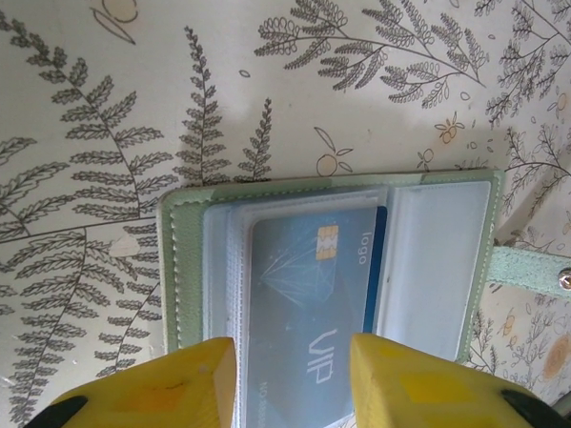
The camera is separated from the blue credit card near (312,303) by 12.1 cm.
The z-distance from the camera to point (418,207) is 14.4 cm.
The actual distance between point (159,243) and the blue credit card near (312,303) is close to 5.2 cm.
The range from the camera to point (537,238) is 22.3 cm.
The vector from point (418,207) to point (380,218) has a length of 2.3 cm.
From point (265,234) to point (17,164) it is 6.1 cm.
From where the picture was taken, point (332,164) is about 12.7 cm away.
